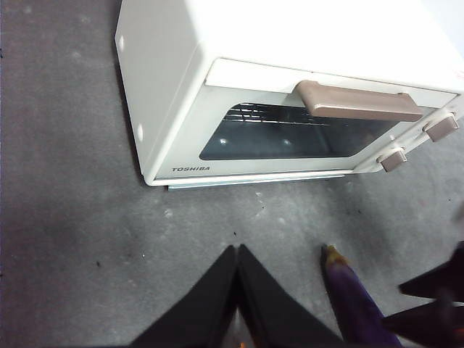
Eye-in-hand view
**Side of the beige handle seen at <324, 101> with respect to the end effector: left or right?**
right

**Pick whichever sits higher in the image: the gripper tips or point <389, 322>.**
the gripper tips

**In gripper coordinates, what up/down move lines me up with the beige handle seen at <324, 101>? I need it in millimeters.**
37 up

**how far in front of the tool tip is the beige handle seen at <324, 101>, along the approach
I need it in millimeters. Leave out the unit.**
139

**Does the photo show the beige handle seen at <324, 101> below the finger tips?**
no

